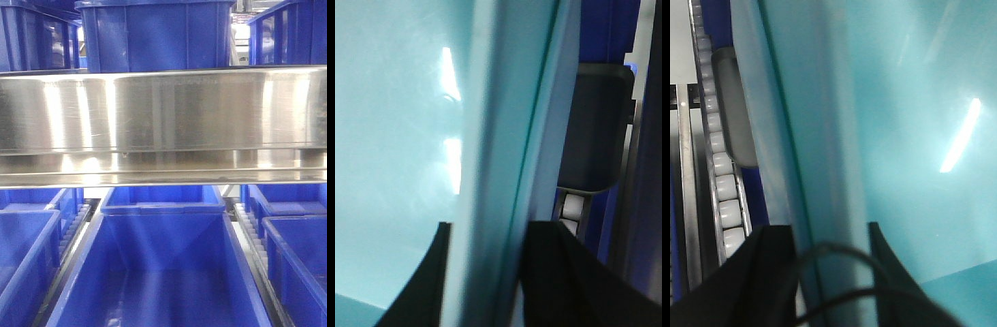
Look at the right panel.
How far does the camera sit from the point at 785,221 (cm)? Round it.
About 14 centimetres.
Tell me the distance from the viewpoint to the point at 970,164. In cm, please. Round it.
I'd estimate 23 centimetres.
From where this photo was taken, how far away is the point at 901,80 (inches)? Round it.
That's 9 inches.
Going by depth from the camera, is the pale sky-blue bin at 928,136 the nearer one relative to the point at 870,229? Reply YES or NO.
NO.
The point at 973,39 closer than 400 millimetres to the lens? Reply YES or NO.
YES.
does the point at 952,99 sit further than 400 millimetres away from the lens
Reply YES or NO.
NO.
